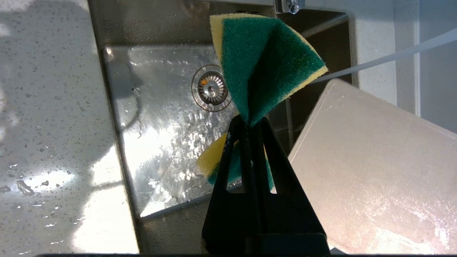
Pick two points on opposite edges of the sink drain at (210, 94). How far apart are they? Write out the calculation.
Actual span ≈ 10.7 cm
Endpoints: (201, 67), (216, 111)
Apparent span = √((216 − 201)² + (111 − 67)²) = 46 px
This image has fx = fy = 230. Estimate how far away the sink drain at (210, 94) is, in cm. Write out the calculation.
Depth = focal length × actual span ÷ apparent span = 230 × 10.7 ÷ 46 = 53.5 cm
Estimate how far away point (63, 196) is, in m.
0.252
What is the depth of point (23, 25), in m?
0.231
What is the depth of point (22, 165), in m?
0.234
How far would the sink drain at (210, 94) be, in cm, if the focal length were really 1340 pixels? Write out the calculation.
Depth = focal length × actual span ÷ apparent span = 1340 × 10.7 ÷ 46 = 311.7 cm
